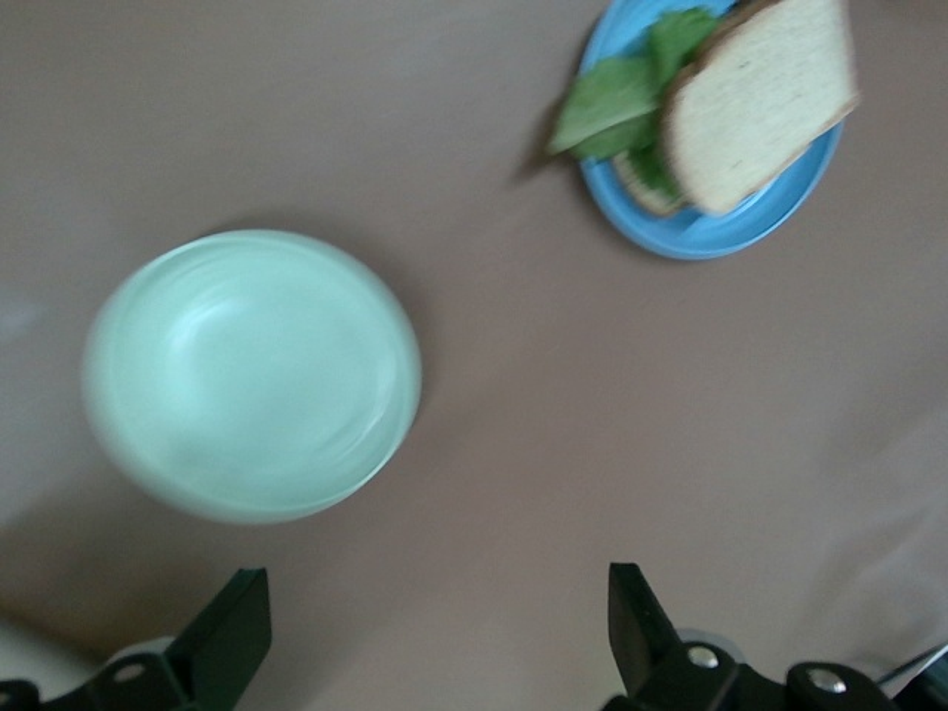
> I need the width of the mint-green plate seen at (254, 371). No need to be exact. Spell it out.
twenty-three centimetres
> What distance separates the blue plate seen at (741, 230) from the mint-green plate seen at (254, 371)? No need to be exact. Spell it out.
thirty-seven centimetres
